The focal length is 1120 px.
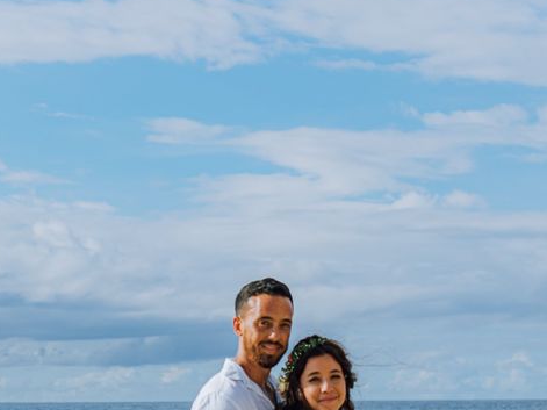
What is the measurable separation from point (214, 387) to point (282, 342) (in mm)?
352

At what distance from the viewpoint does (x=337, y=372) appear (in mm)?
4746

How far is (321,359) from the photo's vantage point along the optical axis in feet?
15.5

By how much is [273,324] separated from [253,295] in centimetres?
14

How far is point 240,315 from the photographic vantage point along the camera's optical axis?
455 centimetres

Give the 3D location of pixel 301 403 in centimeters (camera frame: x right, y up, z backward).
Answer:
(11, -82, -461)

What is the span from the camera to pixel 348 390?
4879 millimetres

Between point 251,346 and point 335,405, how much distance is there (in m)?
0.49

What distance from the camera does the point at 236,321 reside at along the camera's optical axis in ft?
15.1

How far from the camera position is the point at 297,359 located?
4746mm

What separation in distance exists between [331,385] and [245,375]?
458mm

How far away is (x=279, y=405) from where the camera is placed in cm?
459

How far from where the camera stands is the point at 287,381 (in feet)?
15.4

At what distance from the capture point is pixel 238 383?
4.37m

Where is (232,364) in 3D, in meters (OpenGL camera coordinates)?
(-0.16, -0.63, -4.47)

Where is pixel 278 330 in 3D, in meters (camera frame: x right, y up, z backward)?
(0.02, -0.50, -4.47)

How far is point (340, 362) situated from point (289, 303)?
0.44 metres

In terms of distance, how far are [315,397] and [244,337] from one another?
420 millimetres
